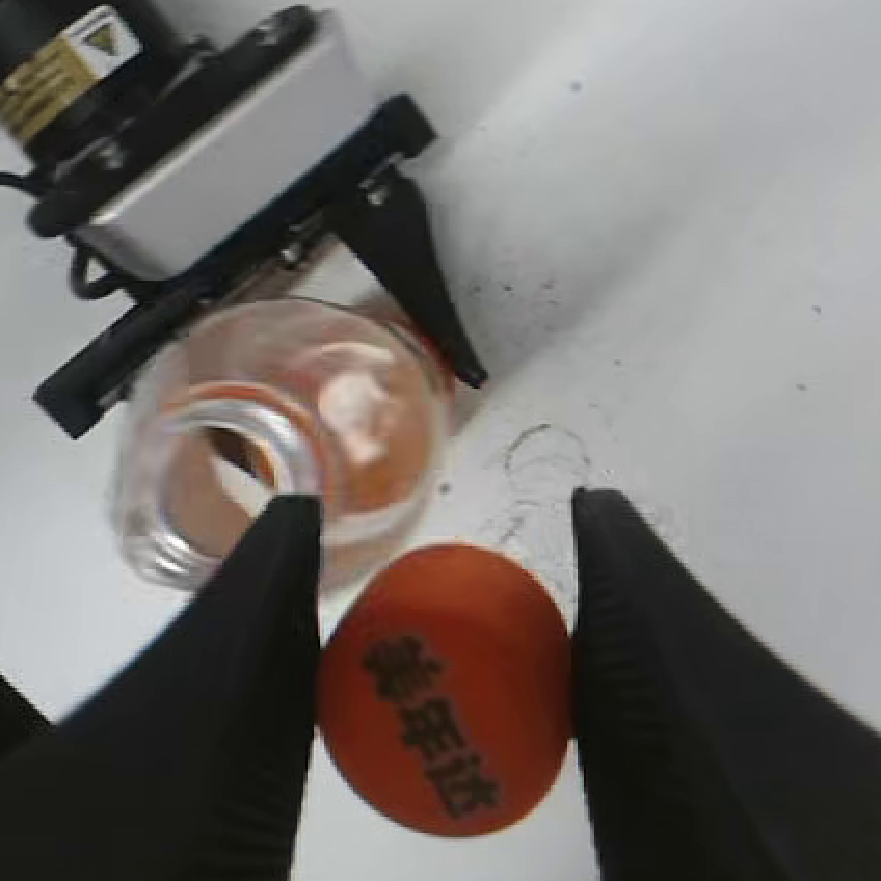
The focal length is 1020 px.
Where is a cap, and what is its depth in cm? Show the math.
Position in the image: (445, 686)
Opposite edges: (444, 543), (444, 836)
Apparent size = 836 - 543 = 293 px
Actual size ≈ 3.0 cm
Distance = focal length · actual size / apparent size = 1020 · 3.0 / 293 = 10.4 cm
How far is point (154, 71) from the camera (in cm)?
27.5
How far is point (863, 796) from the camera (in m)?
0.065
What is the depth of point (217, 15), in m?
0.369
